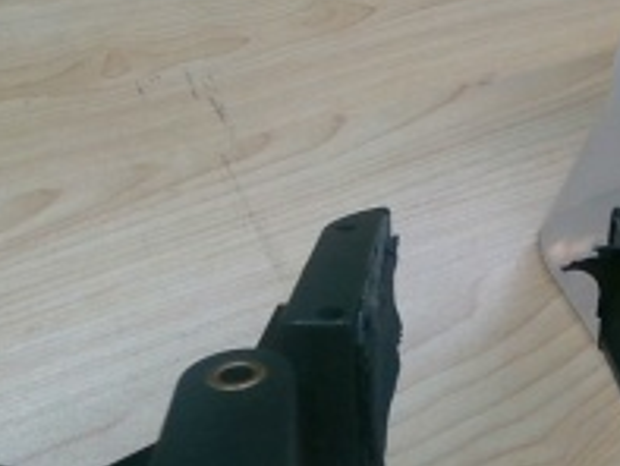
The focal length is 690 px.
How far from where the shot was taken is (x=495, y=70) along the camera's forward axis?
0.330 m

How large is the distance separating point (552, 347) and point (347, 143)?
0.123 m

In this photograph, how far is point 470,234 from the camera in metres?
0.275

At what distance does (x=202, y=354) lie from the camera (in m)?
0.246

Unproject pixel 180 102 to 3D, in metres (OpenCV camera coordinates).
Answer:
(-0.052, -0.055, 0.310)

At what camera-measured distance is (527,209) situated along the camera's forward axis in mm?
283

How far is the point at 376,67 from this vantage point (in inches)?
12.85

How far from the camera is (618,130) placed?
20.4cm

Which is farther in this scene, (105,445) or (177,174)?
(177,174)

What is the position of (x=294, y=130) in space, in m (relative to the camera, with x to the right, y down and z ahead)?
(-0.005, -0.043, 0.303)

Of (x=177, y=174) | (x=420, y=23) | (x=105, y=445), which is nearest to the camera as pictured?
(x=105, y=445)

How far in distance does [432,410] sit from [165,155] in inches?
5.84

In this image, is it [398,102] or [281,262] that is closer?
[281,262]

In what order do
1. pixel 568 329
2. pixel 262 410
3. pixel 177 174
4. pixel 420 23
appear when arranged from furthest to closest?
pixel 420 23 → pixel 177 174 → pixel 568 329 → pixel 262 410

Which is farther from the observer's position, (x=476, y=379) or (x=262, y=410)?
(x=476, y=379)

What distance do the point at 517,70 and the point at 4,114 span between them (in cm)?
22.5

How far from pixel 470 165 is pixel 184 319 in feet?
0.445

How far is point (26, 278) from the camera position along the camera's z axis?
0.261 meters

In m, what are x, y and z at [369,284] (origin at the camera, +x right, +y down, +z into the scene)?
(0.008, 0.007, 0.091)

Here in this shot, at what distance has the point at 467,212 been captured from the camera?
0.282 meters

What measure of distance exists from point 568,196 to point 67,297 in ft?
0.598

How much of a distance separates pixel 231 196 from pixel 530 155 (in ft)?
0.432

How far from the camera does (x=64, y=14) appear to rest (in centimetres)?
33.7
